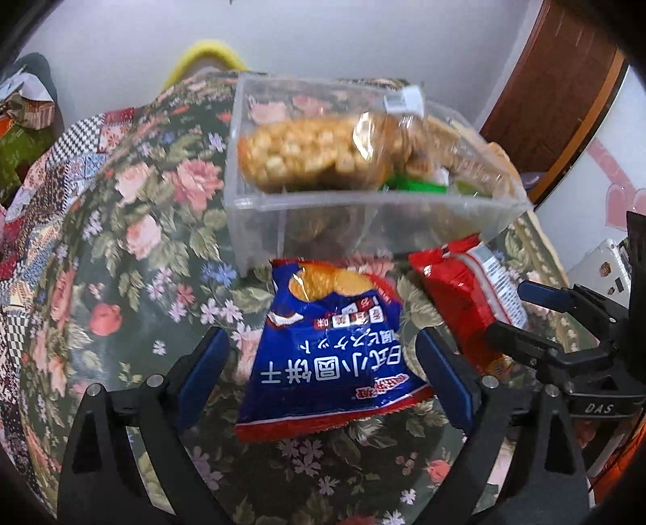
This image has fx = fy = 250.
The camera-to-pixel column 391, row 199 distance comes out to 12.2cm.
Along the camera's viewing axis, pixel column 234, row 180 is 10.4cm out.
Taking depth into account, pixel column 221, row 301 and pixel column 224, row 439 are 8.9cm apart.
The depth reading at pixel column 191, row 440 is 10.1cm.
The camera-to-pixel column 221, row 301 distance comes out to 15.2cm.
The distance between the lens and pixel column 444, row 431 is 11.6cm.
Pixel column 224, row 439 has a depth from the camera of 10.6cm.
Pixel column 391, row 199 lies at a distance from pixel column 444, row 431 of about 14.6cm.
